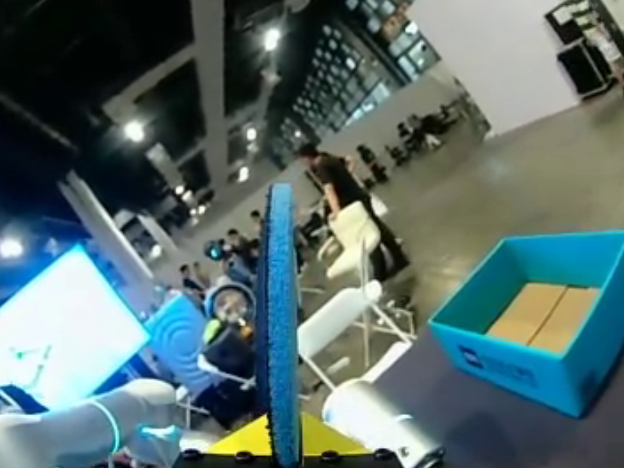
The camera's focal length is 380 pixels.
Operator: Roughly how far is the spot at (306, 57) from the spot at (352, 273) in the actual scene?
Robot: around 6.36 m
Operator: Say the depth of the spot at (237, 319).
Robot: around 3.16 m
Operator: Which lies at a shorter distance from the camera: the spot at (352, 273) or the spot at (514, 185)?
Robot: the spot at (352, 273)
Operator: In this image, is the spot at (404, 164) over 5 m away from the camera? Answer yes or no.
Robot: yes
Operator: What distance separates the spot at (237, 319) from the spot at (404, 164)?
Robot: around 5.42 m
